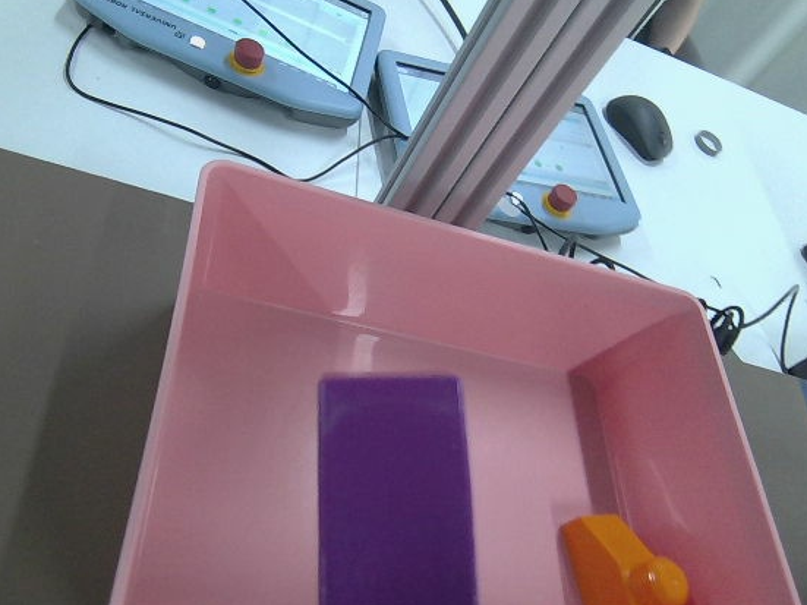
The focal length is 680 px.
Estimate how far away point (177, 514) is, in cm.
35.0
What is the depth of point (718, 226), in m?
0.90
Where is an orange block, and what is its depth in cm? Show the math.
Pixel: (629, 585)
Opposite edges: (576, 581), (663, 556)
Size in pixels = sqrt((663 - 576)^2 + (581 - 556)^2) = 91 px
Real size: about 5.5 cm
Depth = focal length * real size / size in pixels = 680 * 5.5 / 91 = 41.1 cm
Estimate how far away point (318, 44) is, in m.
0.74
